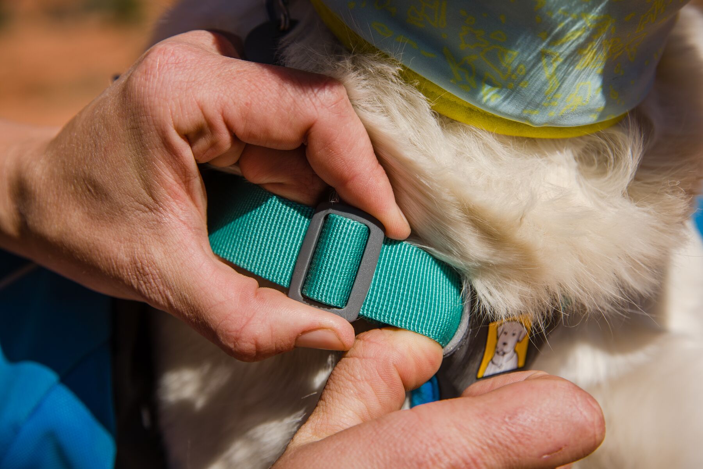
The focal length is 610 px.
Is the gap between the camera and the gray plastic slider buckle located at (363, 266) smaller than 30 centimetres?
Yes
How far is the surface at (659, 104) from where the picture was taken? [cm] Leave out the unit.
20.2
Camera distance of the label patch located at (505, 346)? [cm] Leave out the unit.
19.3
What's the camera's distance to the surface at (324, 231)? [cm] Leave out the unit.
17.6
